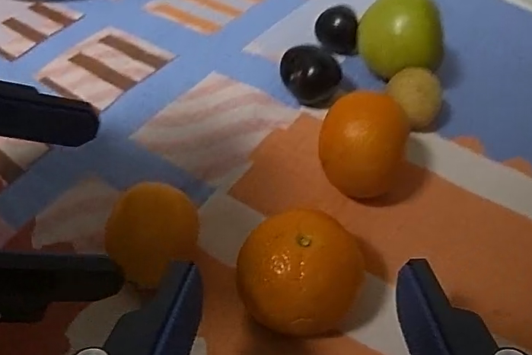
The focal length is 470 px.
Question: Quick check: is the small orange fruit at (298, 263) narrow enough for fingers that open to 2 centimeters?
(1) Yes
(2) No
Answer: (2) No

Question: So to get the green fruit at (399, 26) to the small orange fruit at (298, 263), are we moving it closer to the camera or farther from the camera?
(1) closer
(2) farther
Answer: (1) closer

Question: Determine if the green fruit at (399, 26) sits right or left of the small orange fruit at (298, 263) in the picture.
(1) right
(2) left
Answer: (1) right

